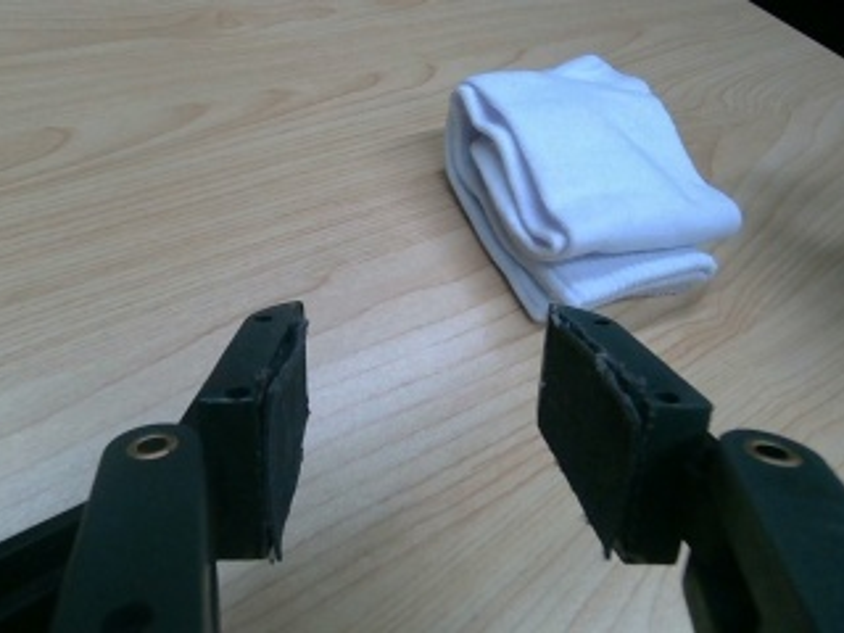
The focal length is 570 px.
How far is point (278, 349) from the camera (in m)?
0.084
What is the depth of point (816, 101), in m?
0.355
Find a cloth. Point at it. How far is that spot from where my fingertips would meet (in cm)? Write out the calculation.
Where the fingertips would meet: at (418, 354), depth ≈ 11.4 cm
Cloth: at (592, 207), depth ≈ 17.9 cm
Ahead = object depth - fingertip depth = 17.9 - 11.4 = 6.5 cm
Right of the fingertips ≈ 6.0 cm
Down from the fingertips ≈ -4.2 cm
Straight-line distance = sqrt(ahead^2 + right^2 + down^2) = sqrt(6.5^2 + 6.0^2 + (-4.2)^2) = 9.8 cm
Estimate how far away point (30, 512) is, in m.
0.124
